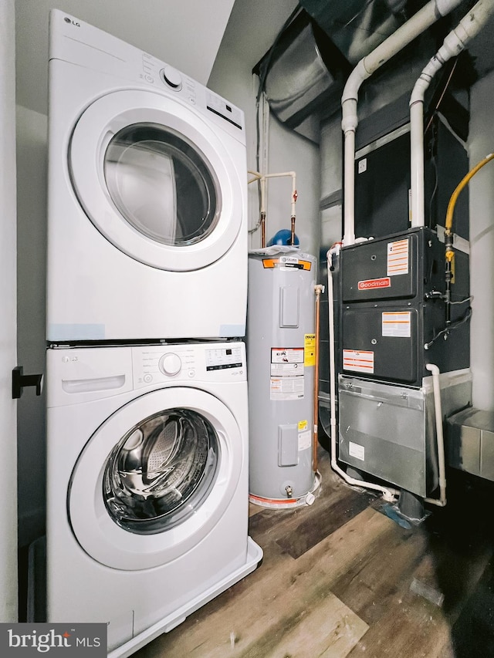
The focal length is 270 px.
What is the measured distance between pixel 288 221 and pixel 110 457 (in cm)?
184

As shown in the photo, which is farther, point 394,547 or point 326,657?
point 394,547

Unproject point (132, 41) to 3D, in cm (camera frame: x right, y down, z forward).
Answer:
(-46, -115, 107)

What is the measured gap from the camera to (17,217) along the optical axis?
3.33ft

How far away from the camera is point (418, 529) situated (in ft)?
3.77

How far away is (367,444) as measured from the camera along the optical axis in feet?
4.44

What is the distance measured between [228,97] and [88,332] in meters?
1.82

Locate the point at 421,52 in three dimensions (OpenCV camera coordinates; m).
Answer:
(0.94, -1.49, 1.44)

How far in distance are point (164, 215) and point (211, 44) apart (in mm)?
898

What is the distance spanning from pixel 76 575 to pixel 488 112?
2776mm

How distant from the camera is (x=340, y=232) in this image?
5.70 ft

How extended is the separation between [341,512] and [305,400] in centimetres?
53

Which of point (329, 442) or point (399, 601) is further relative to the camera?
point (329, 442)

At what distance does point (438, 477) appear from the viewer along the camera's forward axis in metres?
1.26

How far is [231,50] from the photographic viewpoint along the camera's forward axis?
1.65m

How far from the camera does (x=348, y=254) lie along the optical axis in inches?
56.9

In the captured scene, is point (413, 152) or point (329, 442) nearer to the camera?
point (413, 152)

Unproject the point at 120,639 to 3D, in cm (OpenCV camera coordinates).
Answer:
(-32, 79, 68)

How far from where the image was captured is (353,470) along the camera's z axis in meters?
1.49

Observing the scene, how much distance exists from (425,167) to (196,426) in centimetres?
164

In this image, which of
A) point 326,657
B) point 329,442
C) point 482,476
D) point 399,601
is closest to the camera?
point 326,657

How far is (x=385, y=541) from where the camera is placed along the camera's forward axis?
1080 mm

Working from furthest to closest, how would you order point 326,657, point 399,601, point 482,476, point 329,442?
point 329,442, point 482,476, point 399,601, point 326,657
